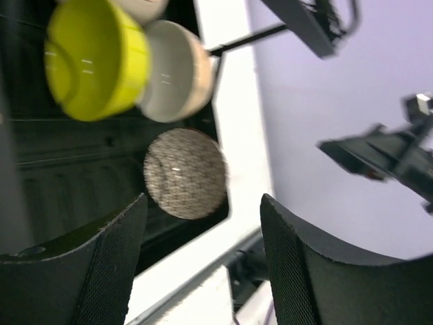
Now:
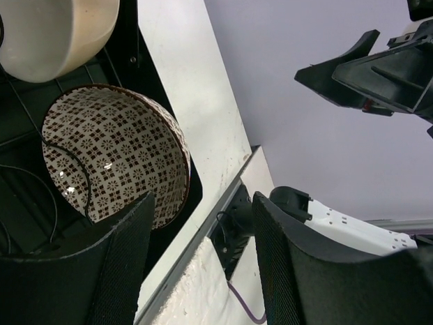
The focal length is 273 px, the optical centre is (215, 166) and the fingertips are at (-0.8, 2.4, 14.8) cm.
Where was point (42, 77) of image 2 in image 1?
[162, 119]
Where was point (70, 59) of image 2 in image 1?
[180, 113]
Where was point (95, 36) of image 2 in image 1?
[194, 104]
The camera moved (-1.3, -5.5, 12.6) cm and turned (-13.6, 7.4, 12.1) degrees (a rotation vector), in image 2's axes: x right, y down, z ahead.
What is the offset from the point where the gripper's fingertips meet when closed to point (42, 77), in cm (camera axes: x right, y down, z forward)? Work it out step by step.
Same point in image 1: (162, 119)
Lens distortion: small
Corrected for the turn = (162, 119) rotated by (13.6, -7.4, -12.1) degrees = (102, 63)
Shift in x = 102 - 42 = 60 px
Pixels from centre = 102 - 215 = -113 px
Depth = (focal length · move right - pixels from centre · move ahead) / shift = (273 · (-1.3) - (-113) · 12.6) / 60 = (-354.9 - (-1423.8)) / 60 = 1068.9 / 60 = 17.8 cm
Right of the camera ≈ -11.5 cm
Down from the camera ≈ -5.9 cm
Offset = (right, down, depth) - fingertips = (-11.5, -5.9, 17.8) - (-0.8, 2.4, 14.8) = (-10.7, -8.3, 3.0) cm
Would closing now pinch that exact spot? no
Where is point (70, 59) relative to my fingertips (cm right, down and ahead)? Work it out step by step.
Same point in image 1: (180, 113)
Lens distortion: small
Corrected for the turn = (180, 113) rotated by (13.6, -7.4, -12.1) degrees = (120, 53)
Shift in x = 120 - 70 = 50 px
Pixels from centre = 120 - 215 = -95 px
Depth = (focal length · move right - pixels from centre · move ahead) / shift = (273 · (-1.3) - (-95) · 12.6) / 50 = (-354.9 - (-1197)) / 50 = 842.1 / 50 = 16.8 cm
Right of the camera ≈ -9.1 cm
Down from the camera ≈ -6.7 cm
Offset = (right, down, depth) - fingertips = (-9.1, -6.7, 16.8) - (-0.8, 2.4, 14.8) = (-8.3, -9.1, 2.0) cm
Would closing now pinch that exact spot? no
